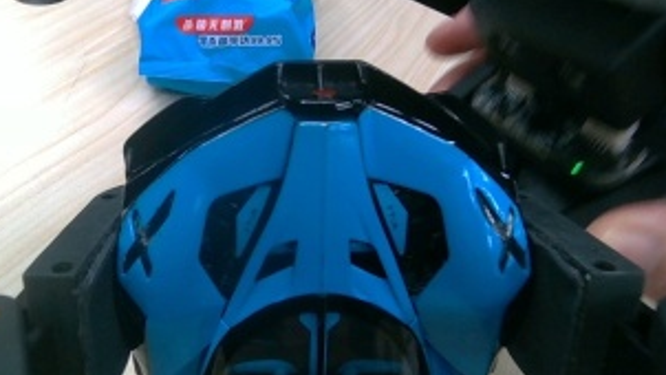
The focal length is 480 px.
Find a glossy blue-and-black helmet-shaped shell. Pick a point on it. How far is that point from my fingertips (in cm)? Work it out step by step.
Where the fingertips would meet: at (303, 213), depth ~ 11.4 cm
Glossy blue-and-black helmet-shaped shell: at (323, 248), depth ~ 6.8 cm
Ahead = object depth - fingertip depth = 6.8 - 11.4 = -4.6 cm
Right of the fingertips ~ -0.1 cm
Down from the fingertips ~ 0.2 cm
Distance = sqrt(ahead**2 + right**2 + down**2) = sqrt((-4.6)**2 + (-0.1)**2 + 0.2**2) = 4.6 cm
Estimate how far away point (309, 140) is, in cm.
6.7
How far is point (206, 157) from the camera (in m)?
0.069
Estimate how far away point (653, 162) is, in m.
0.114
